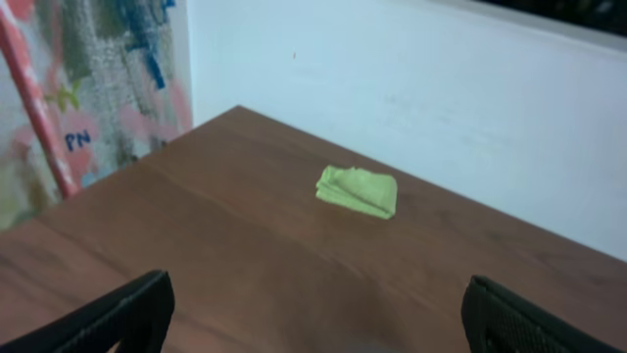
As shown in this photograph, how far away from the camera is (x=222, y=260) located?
50.8 cm

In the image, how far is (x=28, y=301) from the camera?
411mm

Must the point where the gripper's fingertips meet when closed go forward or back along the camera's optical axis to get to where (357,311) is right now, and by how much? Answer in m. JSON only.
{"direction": "forward", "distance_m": 0.382}

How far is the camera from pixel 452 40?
64.4 centimetres

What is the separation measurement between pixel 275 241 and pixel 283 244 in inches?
0.59

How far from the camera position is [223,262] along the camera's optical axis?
1.657 feet

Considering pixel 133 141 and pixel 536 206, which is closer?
pixel 536 206

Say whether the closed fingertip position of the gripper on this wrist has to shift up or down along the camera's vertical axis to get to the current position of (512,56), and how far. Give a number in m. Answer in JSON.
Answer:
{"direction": "up", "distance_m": 0.268}

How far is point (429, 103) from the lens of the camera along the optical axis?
2.365 feet

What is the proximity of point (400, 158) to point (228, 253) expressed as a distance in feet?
1.62

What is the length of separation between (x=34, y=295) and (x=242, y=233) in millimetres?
287

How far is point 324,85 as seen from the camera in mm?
809

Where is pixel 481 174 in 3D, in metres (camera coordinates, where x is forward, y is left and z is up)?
(0.743, -0.389, 0.007)

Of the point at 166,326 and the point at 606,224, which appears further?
the point at 606,224

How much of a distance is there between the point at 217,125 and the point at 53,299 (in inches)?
20.09

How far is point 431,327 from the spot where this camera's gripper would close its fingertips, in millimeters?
461

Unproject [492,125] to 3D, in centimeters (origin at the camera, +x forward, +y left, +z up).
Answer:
(68.4, -38.2, 11.2)

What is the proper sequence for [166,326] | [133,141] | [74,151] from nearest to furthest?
[166,326]
[74,151]
[133,141]

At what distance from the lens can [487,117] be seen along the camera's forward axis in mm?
682

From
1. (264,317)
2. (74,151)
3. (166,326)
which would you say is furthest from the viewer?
(74,151)

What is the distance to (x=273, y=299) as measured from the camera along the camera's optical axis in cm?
47.0

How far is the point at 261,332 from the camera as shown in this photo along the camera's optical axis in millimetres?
429

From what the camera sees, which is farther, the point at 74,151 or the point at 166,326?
the point at 74,151

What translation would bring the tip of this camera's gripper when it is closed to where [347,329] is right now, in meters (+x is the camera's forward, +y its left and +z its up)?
(0.356, -0.046, -0.184)

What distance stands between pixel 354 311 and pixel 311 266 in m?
0.10

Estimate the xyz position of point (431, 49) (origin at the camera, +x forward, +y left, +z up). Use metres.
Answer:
(0.668, -0.244, 0.269)

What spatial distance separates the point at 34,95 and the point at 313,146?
591 millimetres
